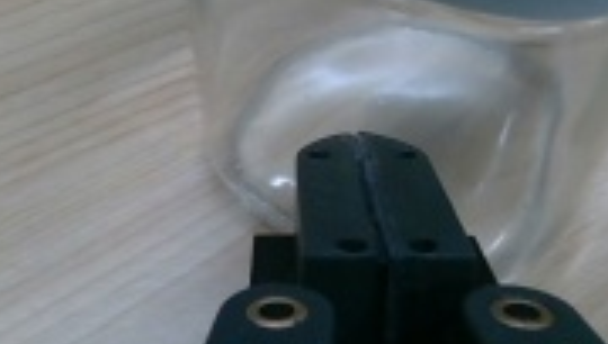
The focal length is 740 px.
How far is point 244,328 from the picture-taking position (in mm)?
71

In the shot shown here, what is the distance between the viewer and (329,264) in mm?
83

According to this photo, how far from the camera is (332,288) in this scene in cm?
8.3

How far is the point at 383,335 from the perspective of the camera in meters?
0.084

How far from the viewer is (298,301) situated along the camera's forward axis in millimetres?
76

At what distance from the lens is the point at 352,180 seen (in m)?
0.106

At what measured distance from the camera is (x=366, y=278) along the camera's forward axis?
8.3 cm
